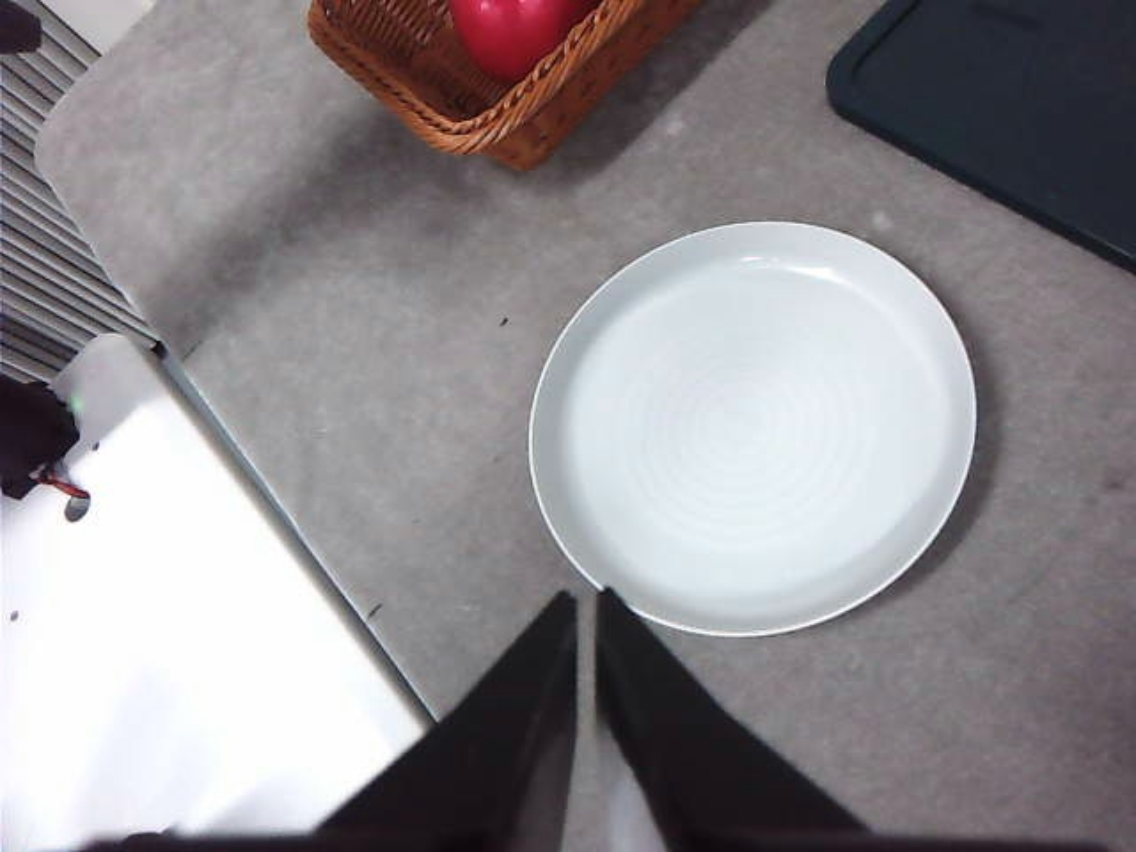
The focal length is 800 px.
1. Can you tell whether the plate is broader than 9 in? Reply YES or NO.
NO.
